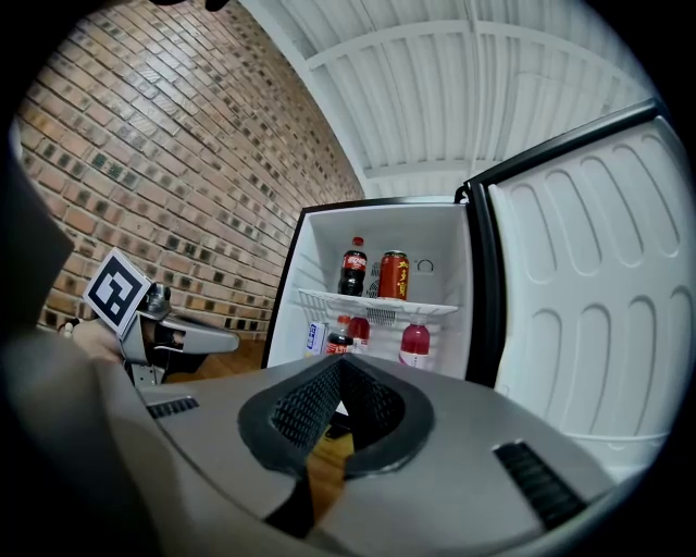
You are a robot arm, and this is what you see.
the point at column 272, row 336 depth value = 13.4 inches
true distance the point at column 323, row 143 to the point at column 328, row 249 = 42.6 inches
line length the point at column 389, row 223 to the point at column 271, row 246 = 25.5 inches
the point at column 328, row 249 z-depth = 20.1 inches
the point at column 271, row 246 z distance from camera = 31.3 inches
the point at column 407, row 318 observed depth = 17.3 inches
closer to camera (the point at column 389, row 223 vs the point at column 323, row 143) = the point at column 389, row 223
